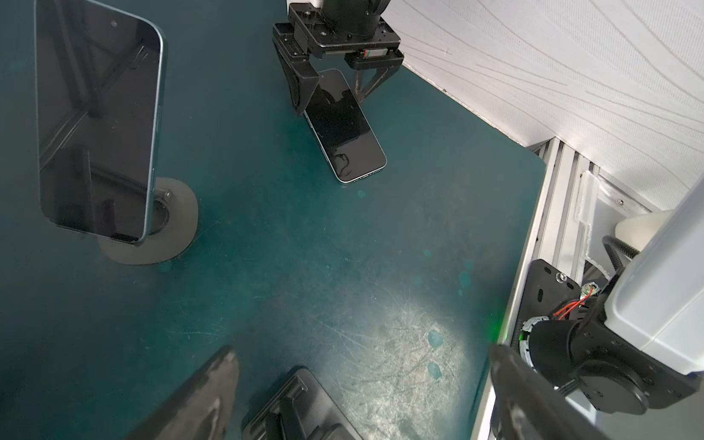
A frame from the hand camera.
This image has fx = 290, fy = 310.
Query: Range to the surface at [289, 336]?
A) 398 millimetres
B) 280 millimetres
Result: B
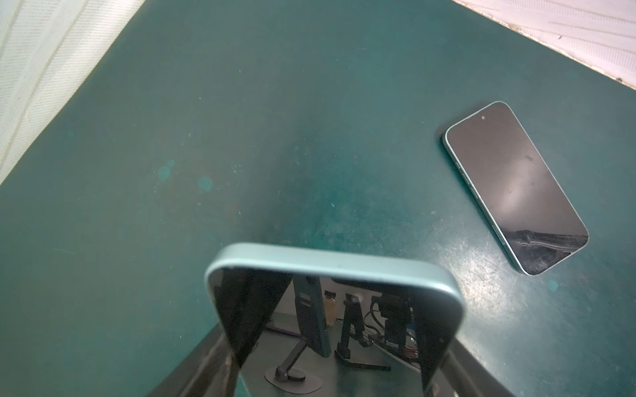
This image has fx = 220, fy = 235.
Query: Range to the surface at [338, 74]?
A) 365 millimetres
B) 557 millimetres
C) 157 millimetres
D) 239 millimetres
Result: D
